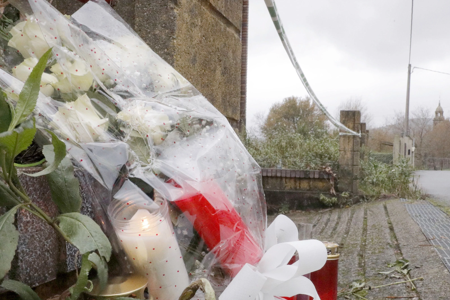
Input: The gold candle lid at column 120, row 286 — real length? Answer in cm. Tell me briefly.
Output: The estimated length of the gold candle lid at column 120, row 286 is 6.8 centimetres.
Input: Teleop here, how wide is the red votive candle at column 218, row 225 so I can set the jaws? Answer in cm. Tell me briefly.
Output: The red votive candle at column 218, row 225 has a width of 5.8 centimetres.
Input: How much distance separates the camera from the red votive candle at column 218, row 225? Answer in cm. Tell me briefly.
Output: Measured from the camera, the red votive candle at column 218, row 225 is 72.0 centimetres away.
